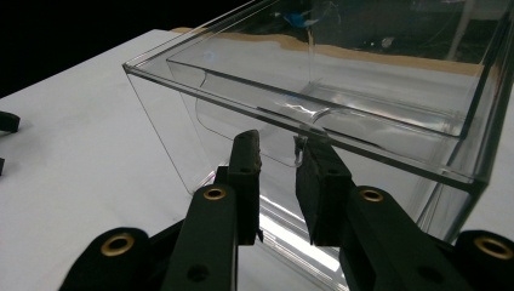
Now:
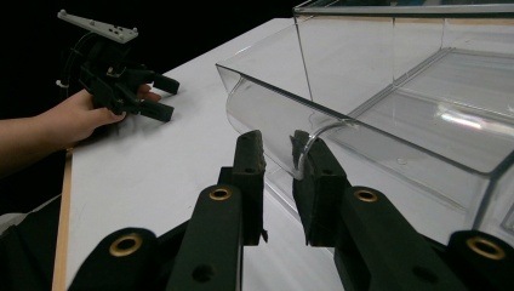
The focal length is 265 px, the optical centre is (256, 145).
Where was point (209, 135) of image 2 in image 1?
[56, 197]
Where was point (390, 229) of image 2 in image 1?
on the gripper
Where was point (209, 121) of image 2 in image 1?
[59, 175]
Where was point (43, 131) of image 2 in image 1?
out of view
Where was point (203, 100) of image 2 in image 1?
[54, 141]
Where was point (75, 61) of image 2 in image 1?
out of view
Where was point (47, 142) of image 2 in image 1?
out of view
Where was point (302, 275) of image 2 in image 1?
out of view
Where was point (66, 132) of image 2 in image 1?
out of view
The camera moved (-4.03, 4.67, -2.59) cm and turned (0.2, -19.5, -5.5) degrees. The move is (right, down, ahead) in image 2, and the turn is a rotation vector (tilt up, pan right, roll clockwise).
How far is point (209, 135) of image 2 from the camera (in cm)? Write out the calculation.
Match in image 1: (56, 197)
Lens distortion: small
Without the rotation = (56, 197) rotated by (-0.2, 19.5, 5.5) degrees = (169, 177)
Disparity in y = 177 − 135 = 42 px
Pixels from centre = 177 − 145 = 32 px
Depth = (focal length × move down − pixels from centre × move ahead) / disparity = (265 × 4.67 − 32 × (-2.59)) / 42 = (1237.55 − (-82.88)) / 42 = 1320.43 / 42 = 31.4 cm
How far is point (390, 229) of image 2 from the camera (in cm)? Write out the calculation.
Match in image 1: it moves with the camera, so can't triangulate
Depth by eye ≈ 5.8 cm
